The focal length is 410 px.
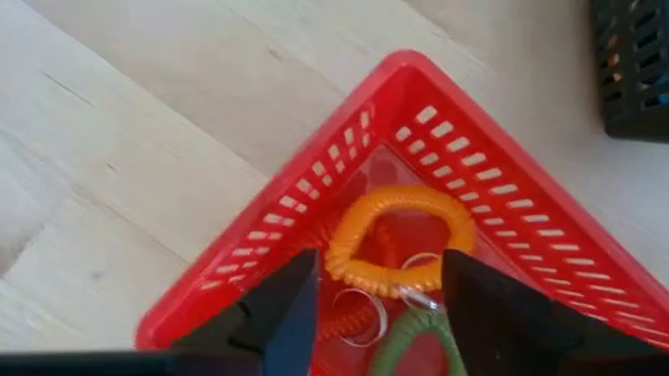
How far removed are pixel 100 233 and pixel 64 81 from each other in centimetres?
6.2

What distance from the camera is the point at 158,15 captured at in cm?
16.6

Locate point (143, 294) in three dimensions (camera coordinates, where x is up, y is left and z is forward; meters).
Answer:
(-0.043, 0.077, 0.164)

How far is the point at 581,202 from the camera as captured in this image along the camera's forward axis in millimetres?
172

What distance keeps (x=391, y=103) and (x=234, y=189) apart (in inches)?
2.91

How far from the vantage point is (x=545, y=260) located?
14.8 cm

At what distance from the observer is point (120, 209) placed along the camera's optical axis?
0.165 meters

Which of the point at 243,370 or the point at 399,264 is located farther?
the point at 399,264

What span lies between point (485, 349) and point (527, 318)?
0.016 metres

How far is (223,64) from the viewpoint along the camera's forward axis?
0.167 metres

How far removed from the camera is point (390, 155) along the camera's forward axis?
16.6 cm

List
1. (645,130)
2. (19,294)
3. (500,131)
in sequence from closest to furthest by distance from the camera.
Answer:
(500,131)
(645,130)
(19,294)

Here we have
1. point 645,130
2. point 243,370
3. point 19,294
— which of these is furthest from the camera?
point 19,294

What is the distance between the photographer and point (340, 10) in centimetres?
16.9

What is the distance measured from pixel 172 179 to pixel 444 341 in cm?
12.8

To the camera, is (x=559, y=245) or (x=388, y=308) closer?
(x=559, y=245)

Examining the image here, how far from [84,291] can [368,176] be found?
124 mm

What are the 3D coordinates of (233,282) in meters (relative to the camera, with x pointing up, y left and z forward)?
(-0.032, 0.034, 0.138)

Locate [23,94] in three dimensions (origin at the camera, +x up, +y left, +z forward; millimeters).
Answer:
(37, 123, 164)

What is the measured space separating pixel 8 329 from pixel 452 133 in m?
0.186

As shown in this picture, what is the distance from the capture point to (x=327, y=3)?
169 millimetres

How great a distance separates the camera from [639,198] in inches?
6.80
